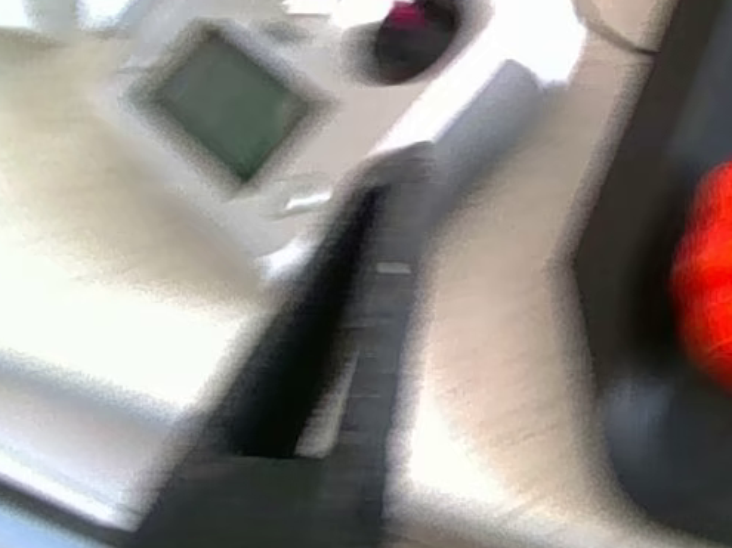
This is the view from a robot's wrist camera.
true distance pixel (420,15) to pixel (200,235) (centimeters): 14
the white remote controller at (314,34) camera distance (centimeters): 39
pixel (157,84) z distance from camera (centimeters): 41
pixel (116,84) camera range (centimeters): 42
